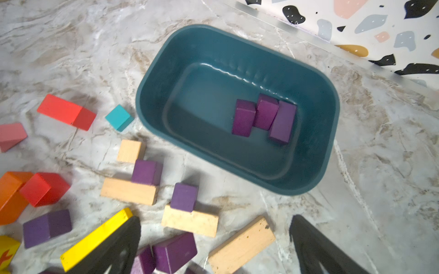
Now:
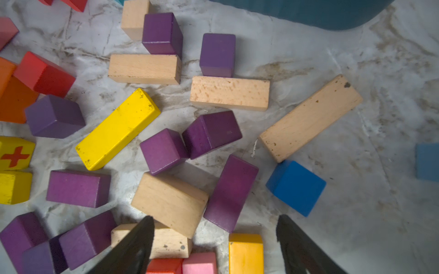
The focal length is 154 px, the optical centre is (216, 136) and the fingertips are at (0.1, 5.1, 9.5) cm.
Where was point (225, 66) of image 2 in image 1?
[188, 206]
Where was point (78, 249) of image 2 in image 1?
out of view
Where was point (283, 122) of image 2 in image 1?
[224, 250]
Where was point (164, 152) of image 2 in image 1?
out of view
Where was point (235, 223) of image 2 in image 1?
out of view
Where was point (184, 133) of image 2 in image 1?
[153, 247]
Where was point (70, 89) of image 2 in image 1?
[64, 195]
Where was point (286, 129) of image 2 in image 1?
[225, 256]
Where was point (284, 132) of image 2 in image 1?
[224, 258]
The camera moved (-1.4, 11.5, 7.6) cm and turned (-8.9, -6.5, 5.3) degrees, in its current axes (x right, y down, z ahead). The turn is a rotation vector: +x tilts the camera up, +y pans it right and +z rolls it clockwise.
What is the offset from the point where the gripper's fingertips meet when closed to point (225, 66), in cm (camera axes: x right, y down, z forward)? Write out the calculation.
In image 1: (188, 206)
Lens distortion: small, but non-square pixels can throw off triangulation
Estimated depth ~ 13.2 cm
Right of the camera ~ 0.8 cm
Down from the camera ~ -5.6 cm
Offset = (right, down, depth) - fingertips = (0.8, -5.6, 13.2) - (0.1, 5.1, 9.5) = (0.7, -10.7, 3.7) cm
Would the fingertips close on that exact spot? no
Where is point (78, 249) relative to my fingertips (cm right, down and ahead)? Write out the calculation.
In image 1: out of view, so can't triangulate
Estimated depth ~ 13.3 cm
Right of the camera ~ -12.0 cm
Down from the camera ~ 9.1 cm
Offset = (right, down, depth) - fingertips = (-12.0, 9.1, 13.3) - (0.1, 5.1, 9.5) = (-12.1, 4.0, 3.8) cm
Would the fingertips close on that exact spot? no
